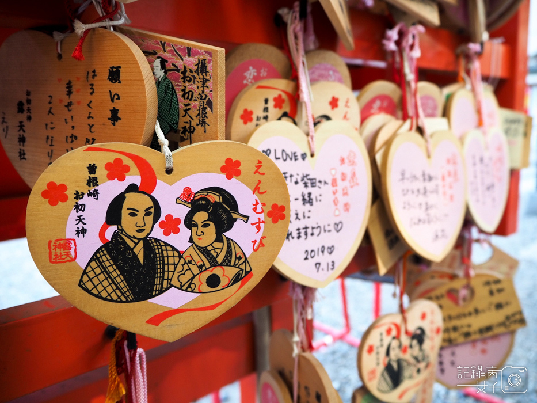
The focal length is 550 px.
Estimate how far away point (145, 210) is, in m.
0.20
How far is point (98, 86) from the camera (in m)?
0.20
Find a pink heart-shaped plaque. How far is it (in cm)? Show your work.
Location: (426, 190)
Endpoints: (416, 133), (434, 261)
Apparent size = sqrt((434 - 416)^2 + (261 - 133)^2) = 129 px
True size ≈ 7.4 cm
Distance from the camera = focal length * true size / apparent size = 550 * 7.4 / 129 = 31.6 cm
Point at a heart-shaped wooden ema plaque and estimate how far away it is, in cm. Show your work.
Location: (157, 231)
Endpoints: (29, 240), (286, 222)
Apparent size = sqrt((286 - 29)^2 + (240 - 222)^2) = 258 px
True size ≈ 9.5 cm
Distance from the camera = focal length * true size / apparent size = 550 * 9.5 / 258 = 20.3 cm
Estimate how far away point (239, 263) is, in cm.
21.6
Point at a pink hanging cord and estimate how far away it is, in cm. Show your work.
Location: (300, 65)
Endpoints: (294, 3), (314, 154)
Apparent size = sqrt((314 - 294)^2 + (154 - 3)^2) = 152 px
True size ≈ 7.5 cm
Distance from the camera = focal length * true size / apparent size = 550 * 7.5 / 152 = 27.1 cm
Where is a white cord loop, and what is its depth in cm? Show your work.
Location: (164, 147)
Endpoints: (157, 119), (171, 170)
Apparent size = sqrt((171 - 157)^2 + (170 - 119)^2) = 53 px
True size ≈ 1.9 cm
Distance from the camera = focal length * true size / apparent size = 550 * 1.9 / 53 = 19.7 cm
